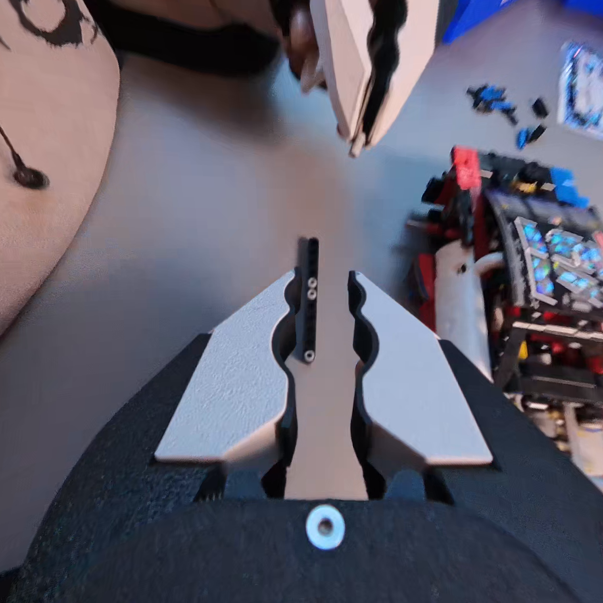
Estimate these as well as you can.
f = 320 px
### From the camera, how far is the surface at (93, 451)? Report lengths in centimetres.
I'd estimate 6.8 centimetres.

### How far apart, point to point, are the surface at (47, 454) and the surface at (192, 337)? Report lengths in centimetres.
approx 8.5 centimetres

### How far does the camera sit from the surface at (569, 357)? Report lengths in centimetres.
The depth is 17.6 centimetres.

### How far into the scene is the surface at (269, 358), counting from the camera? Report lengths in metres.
0.087 metres, roughly.

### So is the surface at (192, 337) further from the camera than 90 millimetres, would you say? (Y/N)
Y

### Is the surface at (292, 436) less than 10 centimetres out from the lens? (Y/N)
Y

